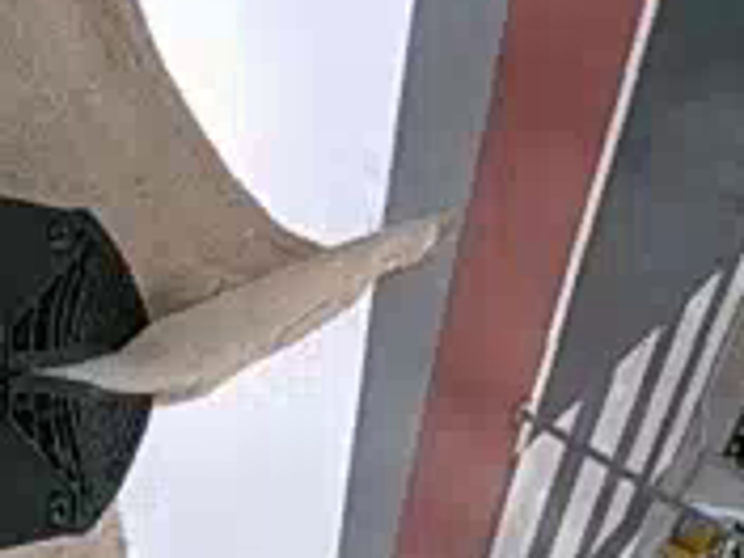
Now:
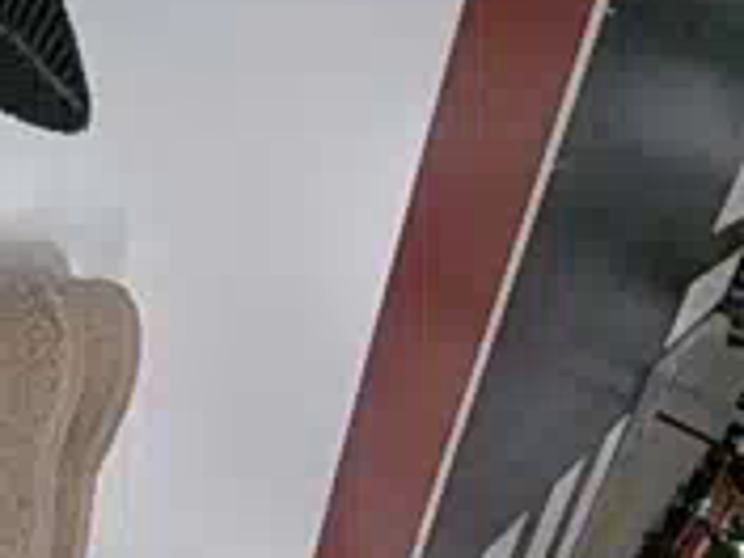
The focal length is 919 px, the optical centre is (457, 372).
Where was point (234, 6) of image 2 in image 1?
out of view
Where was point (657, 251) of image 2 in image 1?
out of view
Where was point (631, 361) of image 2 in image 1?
out of view
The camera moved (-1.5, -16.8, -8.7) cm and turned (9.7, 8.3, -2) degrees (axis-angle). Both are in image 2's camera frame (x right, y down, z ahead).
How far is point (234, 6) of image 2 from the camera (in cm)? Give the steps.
Match in image 1: out of view, so can't triangulate
Estimated depth ≈ 33.8 cm
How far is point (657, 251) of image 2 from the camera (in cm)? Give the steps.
Match in image 1: out of view, so can't triangulate
Estimated depth ≈ 531.5 cm
